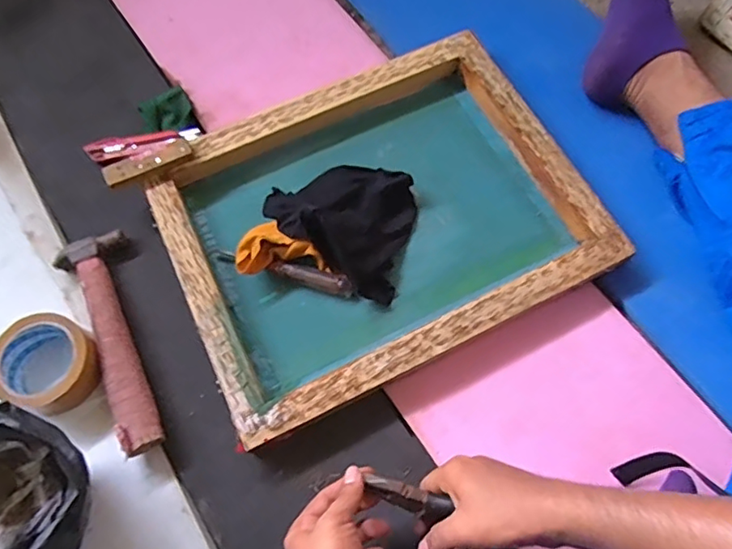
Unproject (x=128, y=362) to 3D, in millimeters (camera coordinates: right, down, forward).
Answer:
(-251, 93, 597)

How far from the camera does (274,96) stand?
0.763 m

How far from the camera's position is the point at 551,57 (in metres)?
0.781

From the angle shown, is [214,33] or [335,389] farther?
[214,33]

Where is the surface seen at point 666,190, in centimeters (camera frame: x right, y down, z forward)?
(35.5, -9.9, 66.8)

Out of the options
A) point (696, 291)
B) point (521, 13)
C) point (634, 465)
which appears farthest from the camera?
point (521, 13)

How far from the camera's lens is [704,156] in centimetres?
62.5

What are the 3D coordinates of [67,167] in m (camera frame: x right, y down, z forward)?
(-0.374, -0.134, 0.708)

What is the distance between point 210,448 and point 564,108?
2.022 feet

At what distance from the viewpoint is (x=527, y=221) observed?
0.695m

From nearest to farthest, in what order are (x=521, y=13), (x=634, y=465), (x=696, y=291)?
1. (x=634, y=465)
2. (x=696, y=291)
3. (x=521, y=13)

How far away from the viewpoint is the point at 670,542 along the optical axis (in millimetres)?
371

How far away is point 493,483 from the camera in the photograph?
18.00 inches

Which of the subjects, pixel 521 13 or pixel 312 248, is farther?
pixel 521 13

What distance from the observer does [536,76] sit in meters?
0.782

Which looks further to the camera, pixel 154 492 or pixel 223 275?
pixel 223 275

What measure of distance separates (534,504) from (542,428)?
17.6 centimetres

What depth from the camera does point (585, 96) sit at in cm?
74.9

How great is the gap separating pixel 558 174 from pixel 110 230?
21.36 inches

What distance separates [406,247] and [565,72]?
1.130 ft

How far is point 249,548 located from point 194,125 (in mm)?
505

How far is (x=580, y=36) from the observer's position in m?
0.784

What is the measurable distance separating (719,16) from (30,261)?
0.967 metres
